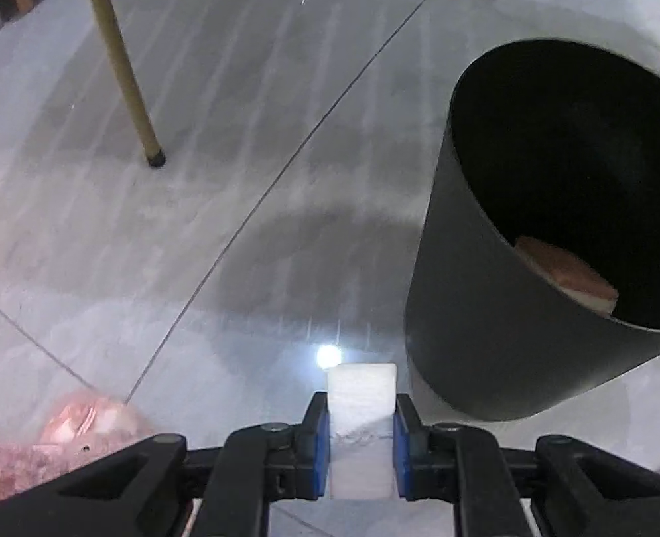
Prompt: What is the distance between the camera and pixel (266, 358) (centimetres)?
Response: Approximately 48.1cm.

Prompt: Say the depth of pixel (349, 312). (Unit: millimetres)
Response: 502mm.

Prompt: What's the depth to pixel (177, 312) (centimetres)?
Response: I'd say 50.4cm.

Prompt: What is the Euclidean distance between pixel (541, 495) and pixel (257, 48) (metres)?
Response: About 0.732m apart.

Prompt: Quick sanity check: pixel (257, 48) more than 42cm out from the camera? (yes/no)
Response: yes

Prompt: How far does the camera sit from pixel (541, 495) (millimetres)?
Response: Pixel (541, 495) sits about 84mm away.

